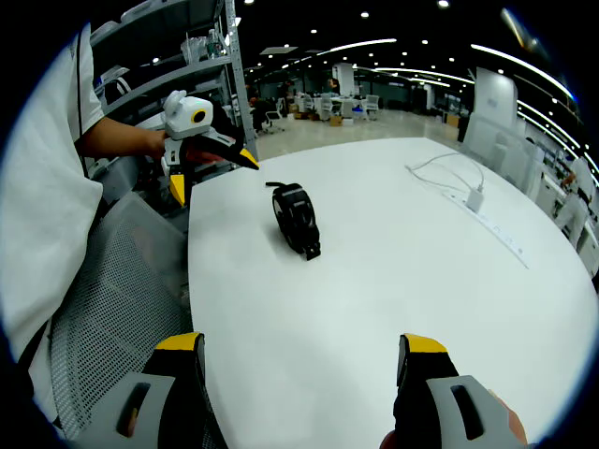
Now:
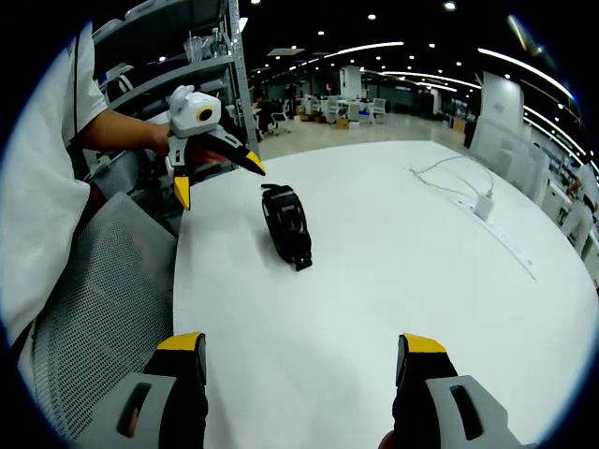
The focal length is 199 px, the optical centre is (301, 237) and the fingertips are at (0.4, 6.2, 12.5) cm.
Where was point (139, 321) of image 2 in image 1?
[154, 317]
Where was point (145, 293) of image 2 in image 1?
[158, 289]
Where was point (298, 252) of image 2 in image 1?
[307, 243]
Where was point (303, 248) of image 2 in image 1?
[313, 239]
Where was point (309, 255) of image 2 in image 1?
[318, 246]
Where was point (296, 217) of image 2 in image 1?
[306, 212]
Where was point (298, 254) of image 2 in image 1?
[307, 246]
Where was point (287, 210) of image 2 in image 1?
[299, 206]
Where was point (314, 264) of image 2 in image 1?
[322, 254]
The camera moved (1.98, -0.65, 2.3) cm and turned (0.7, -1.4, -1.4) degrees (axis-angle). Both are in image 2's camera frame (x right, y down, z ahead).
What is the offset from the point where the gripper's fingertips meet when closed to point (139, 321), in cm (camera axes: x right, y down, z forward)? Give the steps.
Same point in image 1: (154, 317)
Lens distortion: too large to triangulate
Depth ≈ 17.5 cm
Right of the camera ≈ -20.8 cm
Down from the camera ≈ 10.7 cm
From the fingertips = (right, down, depth) - fingertips = (-20.8, 10.7, 17.5) - (0.4, 6.2, 12.5) = (-21.2, 4.5, 5.0) cm
Would the fingertips close on that exact spot? no
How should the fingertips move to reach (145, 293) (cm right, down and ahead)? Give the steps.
Same point in image 1: (158, 289)
Lens distortion: too large to triangulate
Depth ≈ 21.3 cm
Right of the camera ≈ -22.5 cm
Down from the camera ≈ 8.0 cm
From the fingertips = (right, down, depth) - fingertips = (-22.5, 8.0, 21.3) - (0.4, 6.2, 12.5) = (-22.9, 1.8, 8.8) cm
Would the fingertips close on that exact spot? no
